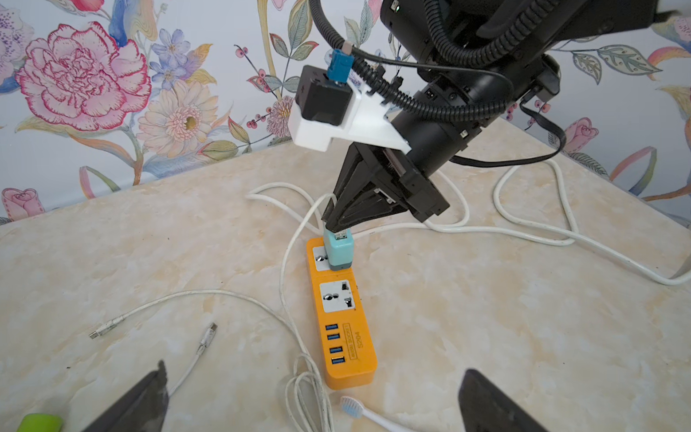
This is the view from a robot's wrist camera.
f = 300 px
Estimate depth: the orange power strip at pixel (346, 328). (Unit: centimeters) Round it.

Approx. 30 centimeters

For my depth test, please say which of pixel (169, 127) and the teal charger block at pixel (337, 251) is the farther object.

Pixel (169, 127)

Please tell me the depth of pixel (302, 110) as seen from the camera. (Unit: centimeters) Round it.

Approx. 19 centimeters

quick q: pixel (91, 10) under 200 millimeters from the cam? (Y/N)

N

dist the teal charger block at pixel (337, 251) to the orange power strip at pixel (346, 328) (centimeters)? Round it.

Approx. 7 centimeters

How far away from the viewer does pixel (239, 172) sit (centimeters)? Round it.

Approx. 50 centimeters

